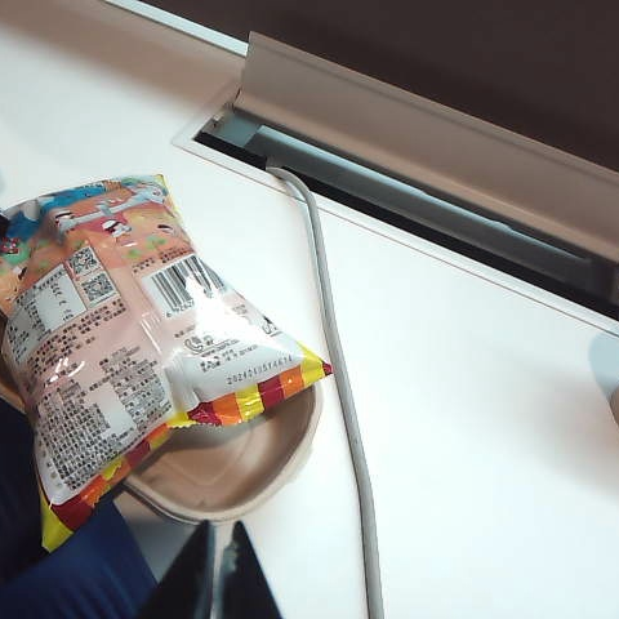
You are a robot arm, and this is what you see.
Is the gripper going to be short of the box located at (240, 467) even after moving 23 centimetres in the direction it points? Return a boolean. Answer: False
